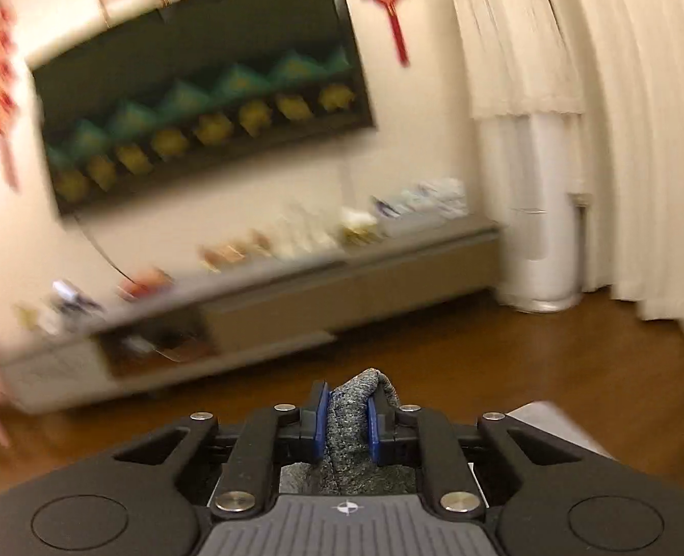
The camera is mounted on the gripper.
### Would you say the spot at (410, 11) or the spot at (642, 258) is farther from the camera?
spot at (410, 11)

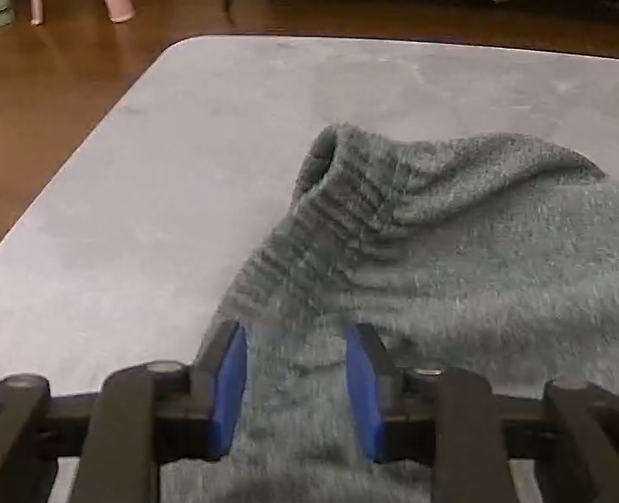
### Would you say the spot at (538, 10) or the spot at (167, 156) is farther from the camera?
spot at (538, 10)

